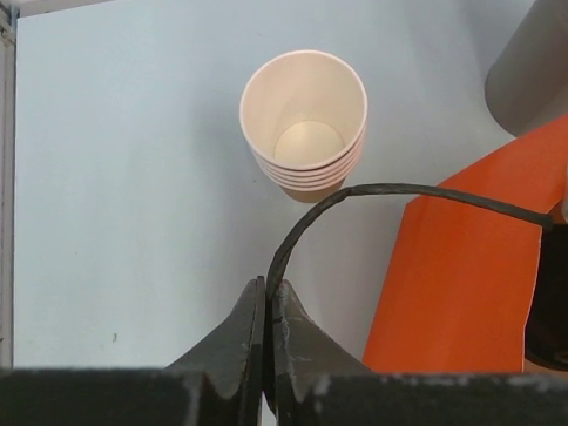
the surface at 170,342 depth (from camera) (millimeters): 421
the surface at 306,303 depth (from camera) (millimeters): 420
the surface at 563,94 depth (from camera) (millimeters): 365
